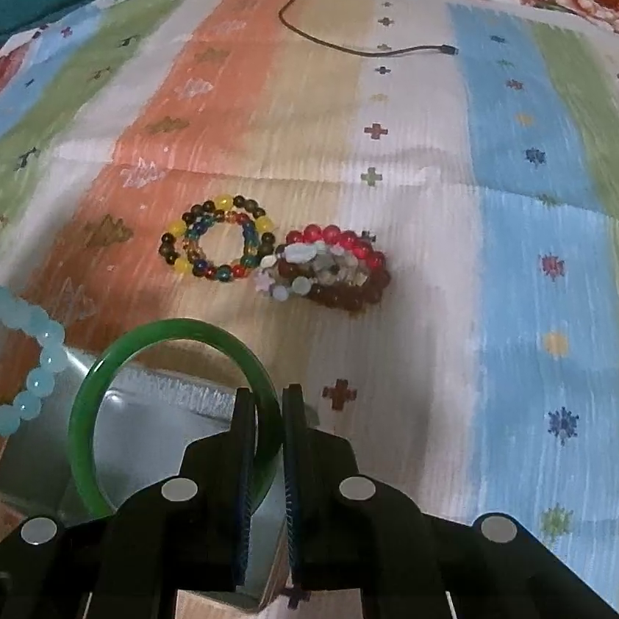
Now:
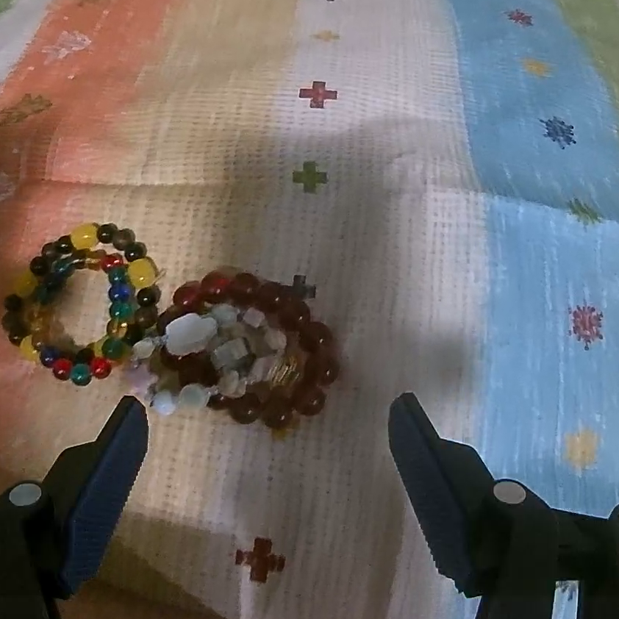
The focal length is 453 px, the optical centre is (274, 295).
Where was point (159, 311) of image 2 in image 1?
[276, 245]
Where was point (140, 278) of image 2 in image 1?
[263, 227]
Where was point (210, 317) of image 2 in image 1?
[312, 246]
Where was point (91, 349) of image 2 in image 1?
[228, 264]
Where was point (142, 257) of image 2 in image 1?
[264, 216]
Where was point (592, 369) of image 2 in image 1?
[559, 297]
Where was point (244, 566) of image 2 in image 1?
[328, 399]
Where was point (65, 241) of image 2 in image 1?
[209, 204]
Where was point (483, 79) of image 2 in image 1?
[484, 126]
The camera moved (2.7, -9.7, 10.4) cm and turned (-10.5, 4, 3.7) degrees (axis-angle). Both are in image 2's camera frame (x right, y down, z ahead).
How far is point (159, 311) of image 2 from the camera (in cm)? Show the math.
Match in image 1: (276, 245)
Lens distortion: small
Corrected for the turn = (276, 245) rotated by (10.5, -4, -3.7) degrees = (238, 159)
Parallax in y = 159 - 311 = -152 px
Pixels from centre = 159 - 295 = -136 px
Depth = (focal length * move down - pixels from centre * move ahead) / parallax = (453 * (-9.7) - (-136) * 10.4) / (-152) = (-4394.1 - (-1414.4)) / (-152) = -2979.7 / (-152) = 19.6 cm
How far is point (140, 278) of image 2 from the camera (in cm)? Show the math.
Match in image 1: (263, 227)
Lens distortion: small
Corrected for the turn = (263, 227) rotated by (10.5, -4, -3.7) degrees = (223, 140)
Parallax in y = 140 - 278 = -138 px
Pixels from centre = 140 - 295 = -155 px
Depth = (focal length * move down - pixels from centre * move ahead) / parallax = (453 * (-9.7) - (-155) * 10.4) / (-138) = (-4394.1 - (-1612)) / (-138) = -2782.1 / (-138) = 20.2 cm
